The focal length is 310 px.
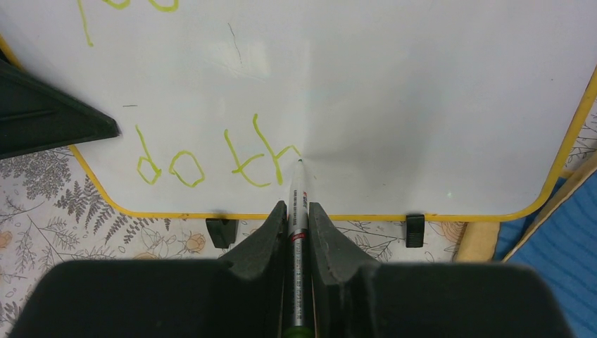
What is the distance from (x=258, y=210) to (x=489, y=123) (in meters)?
0.176

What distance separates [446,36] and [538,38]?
45 millimetres

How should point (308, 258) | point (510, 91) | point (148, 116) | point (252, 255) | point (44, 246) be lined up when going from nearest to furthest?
point (252, 255), point (308, 258), point (510, 91), point (148, 116), point (44, 246)

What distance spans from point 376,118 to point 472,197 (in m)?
0.094

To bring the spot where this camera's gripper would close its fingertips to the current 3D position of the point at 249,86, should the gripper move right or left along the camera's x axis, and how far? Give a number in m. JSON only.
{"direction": "left", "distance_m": 0.031}

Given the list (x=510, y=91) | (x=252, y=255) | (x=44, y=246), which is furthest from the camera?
(x=44, y=246)

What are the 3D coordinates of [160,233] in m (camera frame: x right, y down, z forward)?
(-0.135, 0.058, 0.290)

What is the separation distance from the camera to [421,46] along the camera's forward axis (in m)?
0.161

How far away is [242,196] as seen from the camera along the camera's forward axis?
0.246 meters

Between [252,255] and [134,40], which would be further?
[134,40]

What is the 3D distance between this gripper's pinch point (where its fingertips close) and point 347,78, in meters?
0.083

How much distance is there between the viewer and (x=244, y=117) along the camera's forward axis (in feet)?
0.663

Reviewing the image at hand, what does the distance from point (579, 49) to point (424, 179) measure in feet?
0.347

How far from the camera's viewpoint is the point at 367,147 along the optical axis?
20.4 centimetres

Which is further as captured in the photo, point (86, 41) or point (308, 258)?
point (86, 41)

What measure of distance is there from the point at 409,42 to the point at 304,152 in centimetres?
9.4

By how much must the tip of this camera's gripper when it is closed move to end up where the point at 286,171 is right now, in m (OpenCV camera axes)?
(-0.010, -0.019, 0.076)

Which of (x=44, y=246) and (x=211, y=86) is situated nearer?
(x=211, y=86)

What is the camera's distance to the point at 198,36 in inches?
6.80

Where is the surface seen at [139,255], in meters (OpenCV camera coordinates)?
(-0.153, 0.079, 0.287)

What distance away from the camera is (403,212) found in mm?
232

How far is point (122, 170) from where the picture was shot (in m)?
0.248

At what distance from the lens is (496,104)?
0.175 m

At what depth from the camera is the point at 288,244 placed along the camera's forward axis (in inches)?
4.34

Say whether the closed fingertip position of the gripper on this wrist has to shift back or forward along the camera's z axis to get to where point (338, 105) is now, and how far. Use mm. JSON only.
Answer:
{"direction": "forward", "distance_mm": 39}

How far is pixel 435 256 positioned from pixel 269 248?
20.3 centimetres

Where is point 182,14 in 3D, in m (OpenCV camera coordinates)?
(-0.066, -0.087, 0.167)
